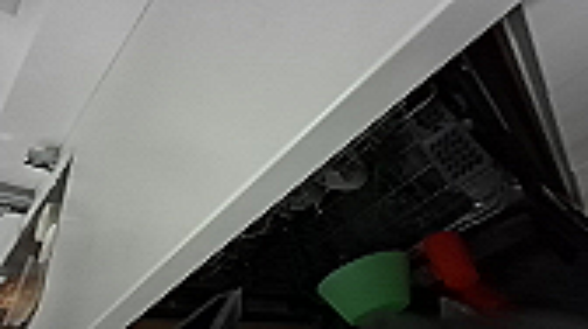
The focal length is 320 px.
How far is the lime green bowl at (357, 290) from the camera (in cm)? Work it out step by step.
Real span ≈ 16.4 cm
Edge pixels: (328, 301), (407, 274)
Span in the image = √((407 - 328)² + (301 - 274)²) = 83 px
Distance from the camera = focal length · real span / span in the image = 320 · 16.4 / 83 = 63.2 cm
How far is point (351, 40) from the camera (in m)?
0.20
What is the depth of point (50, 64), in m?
0.74
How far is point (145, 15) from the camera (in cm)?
64.3
